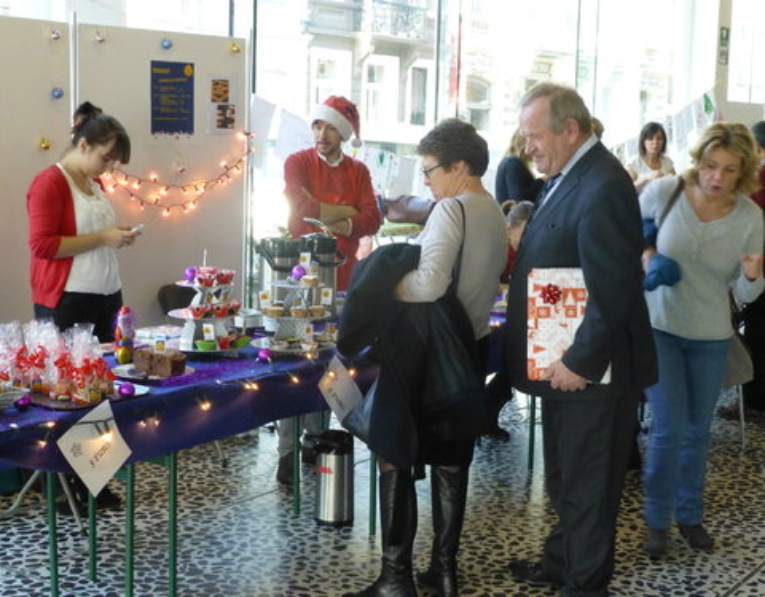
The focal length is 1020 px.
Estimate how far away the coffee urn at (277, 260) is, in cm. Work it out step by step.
Edge pixels: (255, 250), (300, 250)
True span ≈ 15.7 cm
Apparent span = 300 - 255 = 45 px
Distance = focal length · true span / apparent span = 1020 · 15.7 / 45 = 355.9 cm
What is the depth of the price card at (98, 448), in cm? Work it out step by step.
Edge pixels: (77, 421), (116, 473)
True span ≈ 15.5 cm
Apparent span = √((116 - 77)² + (473 - 421)²) = 65 px
Distance = focal length · true span / apparent span = 1020 · 15.5 / 65 = 243.2 cm
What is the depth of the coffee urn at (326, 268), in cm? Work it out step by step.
Edge pixels: (303, 235), (335, 312)
True span ≈ 29.3 cm
Apparent span = √((335 - 303)² + (312 - 235)²) = 83 px
Distance = focal length · true span / apparent span = 1020 · 29.3 / 83 = 360.1 cm
